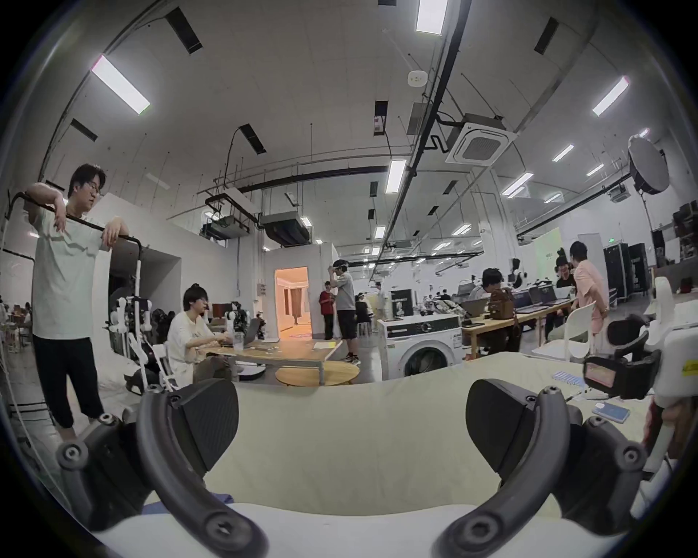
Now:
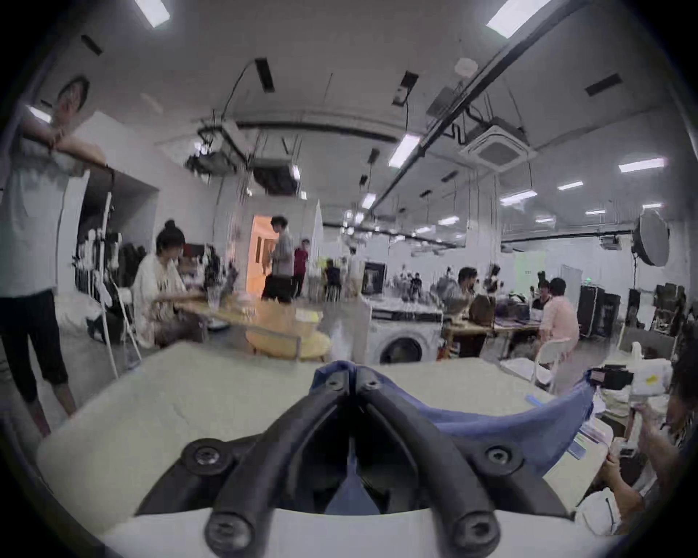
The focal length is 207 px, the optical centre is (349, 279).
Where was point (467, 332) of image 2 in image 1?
[490, 329]
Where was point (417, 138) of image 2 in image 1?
[403, 160]
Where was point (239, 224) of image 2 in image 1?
[262, 279]
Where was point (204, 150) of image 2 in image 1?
[215, 217]
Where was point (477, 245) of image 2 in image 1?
[494, 244]
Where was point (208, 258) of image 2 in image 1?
[235, 312]
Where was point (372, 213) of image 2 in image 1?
[387, 243]
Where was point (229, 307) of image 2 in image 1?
[254, 347]
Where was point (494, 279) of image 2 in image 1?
[517, 272]
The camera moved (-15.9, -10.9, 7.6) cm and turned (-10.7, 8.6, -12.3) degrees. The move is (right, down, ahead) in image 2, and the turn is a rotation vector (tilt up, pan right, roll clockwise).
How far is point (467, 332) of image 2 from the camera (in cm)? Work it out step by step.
Match in image 1: (490, 329)
Lens distortion: too large to triangulate
Estimated depth ≈ 144.1 cm
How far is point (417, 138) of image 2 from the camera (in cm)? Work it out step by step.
Match in image 1: (403, 160)
Lens distortion: too large to triangulate
Estimated depth ≈ 289.0 cm
